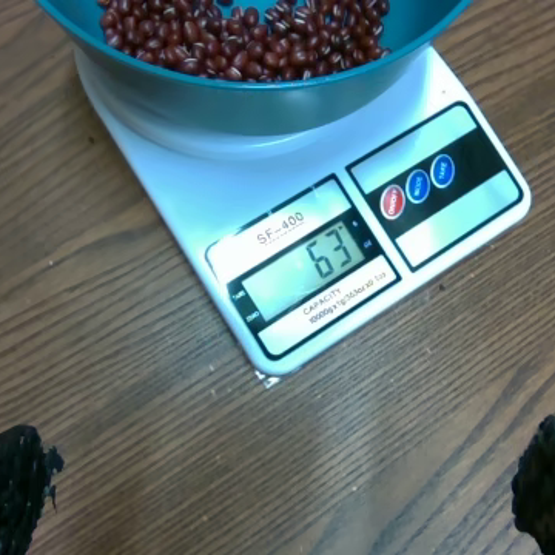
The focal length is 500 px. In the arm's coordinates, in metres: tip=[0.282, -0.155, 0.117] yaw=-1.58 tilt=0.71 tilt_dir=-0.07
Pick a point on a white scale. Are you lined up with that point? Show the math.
White scale: pixel (319, 216)
Where the gripper would land if it went straight down: (274, 429)
Gap right in the image ≈ 0.018 m
Gap up in the image ≈ 0.090 m
Image right, in the arm's axes = (cos(yaw), sin(yaw)) = (cos(-1.58), sin(-1.58)) = (-0.009, -1.000)
Image up, in the arm's axes = (-sin(yaw), cos(yaw)) = (1.000, -0.009)
Move = gap right × image right + gap up × image up = 0.018 × (-0.009, -1.000) + 0.090 × (1.000, -0.009) = (0.090, -0.019) m
Target = tip + move = (0.282, -0.155) + (0.090, -0.019) = (0.372, -0.174) m
Length of the move = √(0.090² + (-0.019)²) = 0.092 m
Lined up (within 0.02 m)? 0.092 ≥ 0.02, so no
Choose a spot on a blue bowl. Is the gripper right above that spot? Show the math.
Blue bowl: pixel (248, 108)
Where the gripper would land if it went straight down: (274, 429)
Gap right in the image ≈ -0.012 m
Gap up in the image ≈ 0.099 m
Image right, in the arm's axes = (cos(yaw), sin(yaw)) = (cos(-1.58), sin(-1.58)) = (-0.009, -1.000)
Image up, in the arm's axes = (-sin(yaw), cos(yaw)) = (1.000, -0.009)
Move = gap right × image right + gap up × image up = -0.012 × (-0.009, -1.000) + 0.099 × (1.000, -0.009) = (0.099, 0.011) m
Target = tip + move = (0.282, -0.155) + (0.099, 0.011) = (0.381, -0.144) m
Length of the move = √(0.099² + 0.011²) = 0.100 m
Lined up (within 0.02 m)? 0.100 ≥ 0.02, so no
